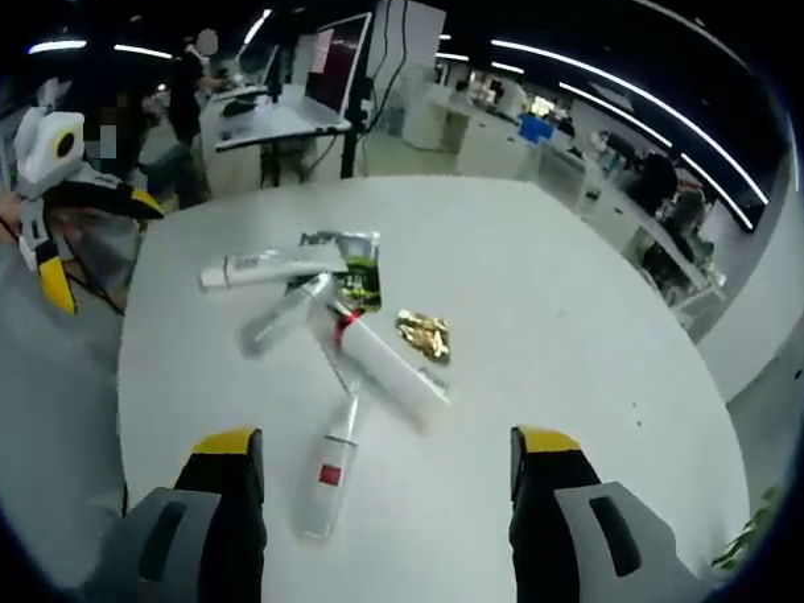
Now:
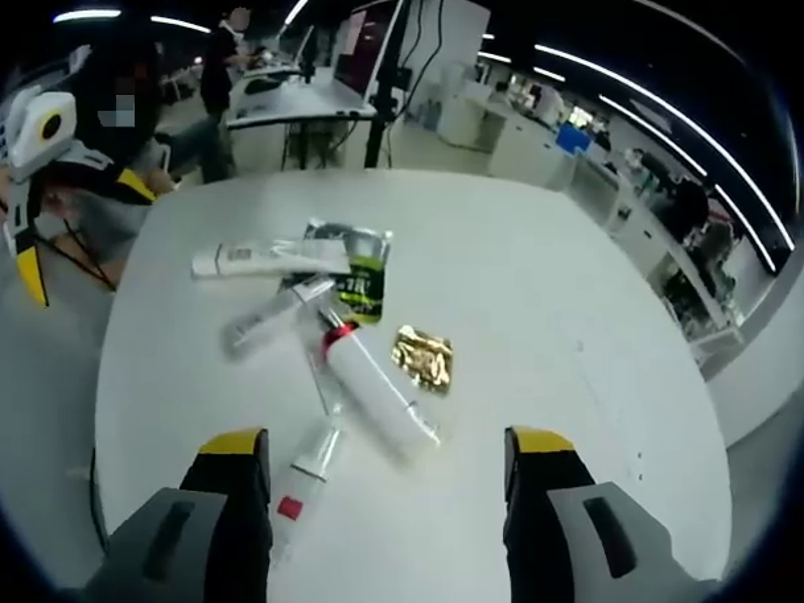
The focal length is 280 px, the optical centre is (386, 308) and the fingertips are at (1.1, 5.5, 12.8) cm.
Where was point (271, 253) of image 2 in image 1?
[273, 261]
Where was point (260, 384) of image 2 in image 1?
[281, 373]
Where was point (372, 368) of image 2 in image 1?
[381, 348]
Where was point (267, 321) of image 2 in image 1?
[282, 316]
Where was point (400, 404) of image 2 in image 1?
[412, 370]
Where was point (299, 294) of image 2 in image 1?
[307, 292]
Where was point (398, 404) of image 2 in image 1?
[410, 370]
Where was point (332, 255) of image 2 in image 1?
[329, 257]
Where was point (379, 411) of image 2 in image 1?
[393, 383]
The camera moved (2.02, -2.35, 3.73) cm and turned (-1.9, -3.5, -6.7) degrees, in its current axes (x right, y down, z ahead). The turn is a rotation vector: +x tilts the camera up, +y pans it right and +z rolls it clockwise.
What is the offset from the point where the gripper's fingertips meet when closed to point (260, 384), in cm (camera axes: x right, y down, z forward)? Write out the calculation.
Match in image 1: (281, 373)
Lens distortion: too large to triangulate
Depth ≈ 22.6 cm
Right of the camera ≈ -11.3 cm
Down from the camera ≈ 6.8 cm
From the fingertips = (right, down, depth) − fingertips = (-11.3, 6.8, 22.6) − (1.1, 5.5, 12.8) = (-12.4, 1.3, 9.8) cm
Would closing now pinch that exact spot? no
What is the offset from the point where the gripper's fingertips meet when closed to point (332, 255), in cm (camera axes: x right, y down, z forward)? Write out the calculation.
Match in image 1: (329, 257)
Lens distortion: small
Corrected for the turn = (329, 257) rotated by (1.9, 3.5, 6.7) degrees = (353, 243)
Disparity in x = 353 − 332 = 21 px
Pixels from centre = 353 − 386 = -33 px
Depth = (focal length × move right − pixels from centre × move ahead) ÷ disparity = (280 × 2.02 − (-33) × 3.73) ÷ 21 = (565.6 − (-123.09)) ÷ 21 = 688.69 ÷ 21 = 32.8 cm
Right of the camera ≈ -6.6 cm
Down from the camera ≈ -6.4 cm
From the fingertips = (right, down, depth) − fingertips = (-6.6, -6.4, 32.8) − (1.1, 5.5, 12.8) = (-7.7, -11.9, 20.0) cm
Would closing now pinch that exact spot? no
